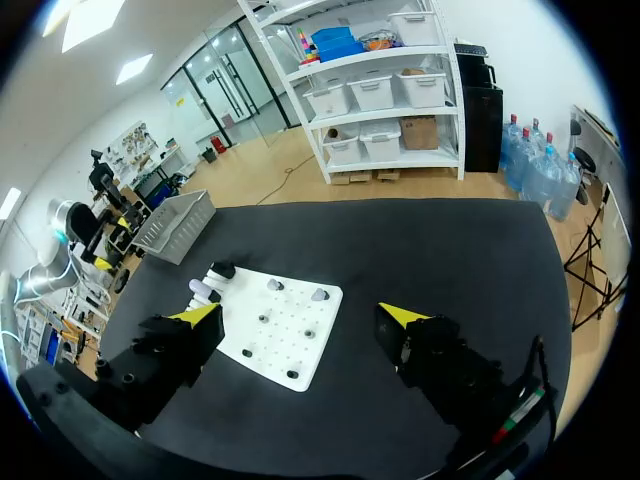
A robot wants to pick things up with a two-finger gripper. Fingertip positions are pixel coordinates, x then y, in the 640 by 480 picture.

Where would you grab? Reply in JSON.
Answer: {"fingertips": [[222, 285], [233, 261]]}

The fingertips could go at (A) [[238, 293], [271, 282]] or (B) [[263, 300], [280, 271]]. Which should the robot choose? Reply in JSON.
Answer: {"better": "B", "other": "misses"}

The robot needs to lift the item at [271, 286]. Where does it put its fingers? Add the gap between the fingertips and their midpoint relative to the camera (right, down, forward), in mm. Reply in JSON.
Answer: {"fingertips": [[258, 293], [294, 278]], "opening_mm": 67, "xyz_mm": [-50, 86, 334]}

